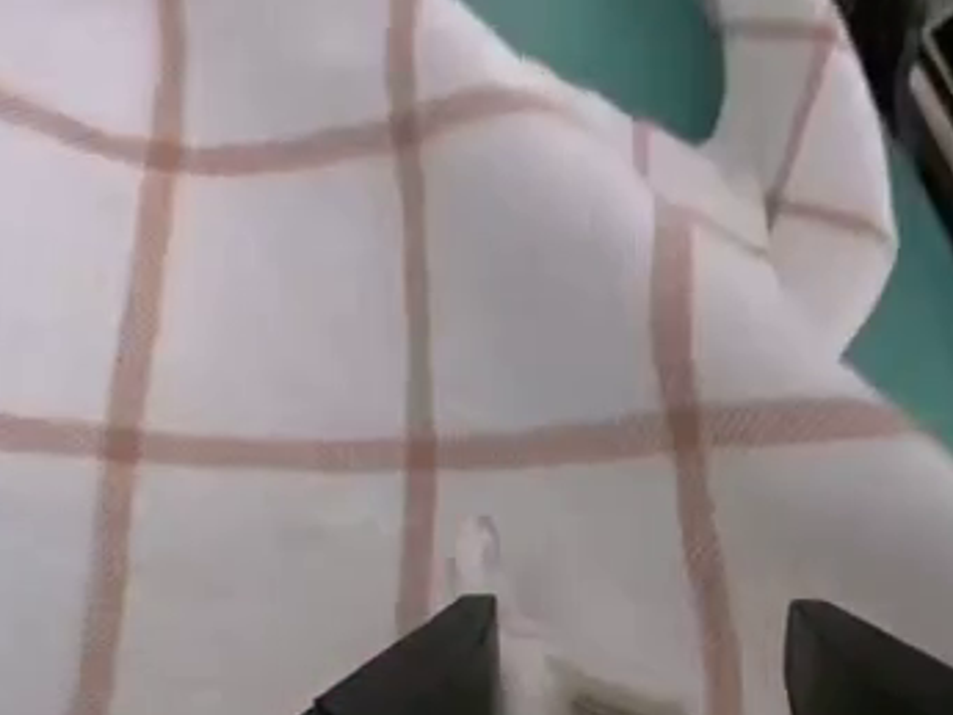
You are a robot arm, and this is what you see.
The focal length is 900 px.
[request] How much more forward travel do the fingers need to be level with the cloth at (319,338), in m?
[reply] roughly 0.107 m
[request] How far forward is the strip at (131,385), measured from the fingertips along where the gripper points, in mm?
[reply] roughly 87 mm
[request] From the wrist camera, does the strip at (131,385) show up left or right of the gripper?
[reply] left
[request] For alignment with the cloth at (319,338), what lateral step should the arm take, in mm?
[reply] 65 mm to the left
